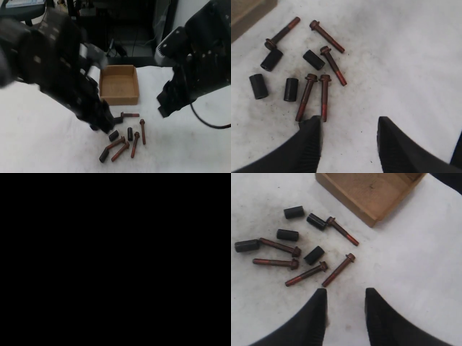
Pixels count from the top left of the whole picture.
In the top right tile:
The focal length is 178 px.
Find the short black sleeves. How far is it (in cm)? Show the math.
Position in the image: (291, 90)
Opposite edges: (289, 101), (292, 78)
Apparent size = √((292 − 289)² + (101 − 78)²) = 23 px
Actual size ≈ 3.5 cm
Distance from the camera = focal length × actual size / apparent size = 178 × 3.5 / 23 = 27.1 cm
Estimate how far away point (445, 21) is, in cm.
40.7
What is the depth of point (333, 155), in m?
0.269
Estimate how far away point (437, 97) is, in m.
0.346
